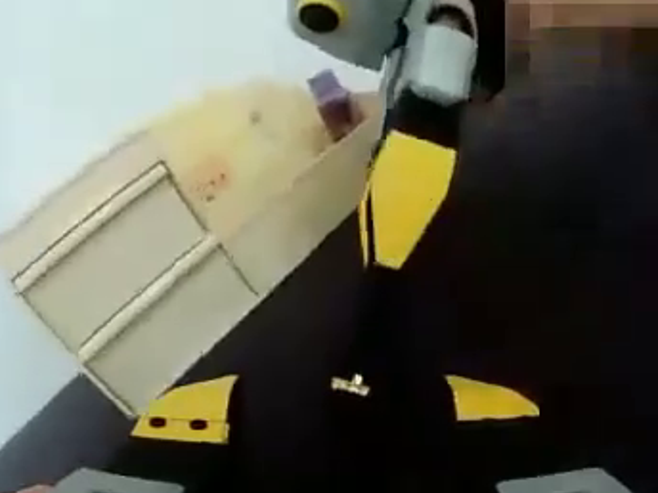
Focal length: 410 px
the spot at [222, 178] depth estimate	37.8 centimetres
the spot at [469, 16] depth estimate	14.4 centimetres
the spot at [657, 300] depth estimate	10.8 centimetres
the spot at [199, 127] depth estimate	37.5 centimetres
